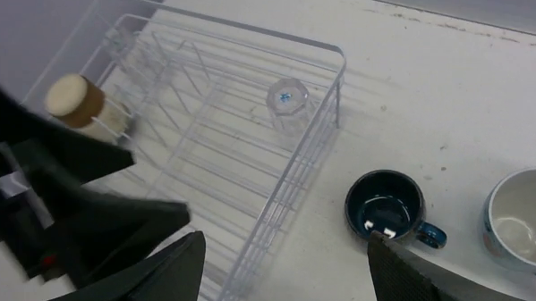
Question: Which direction, right or left, gets the light-blue mug at pixel <523, 222> over to the dark-blue mug at pixel <384, 200>?
Answer: left

Question: Hey, if I nudge the gripper 9 cm forward, are the fingertips going to end up past the light-blue mug at pixel <523, 222>? Reply YES or NO.
Answer: NO

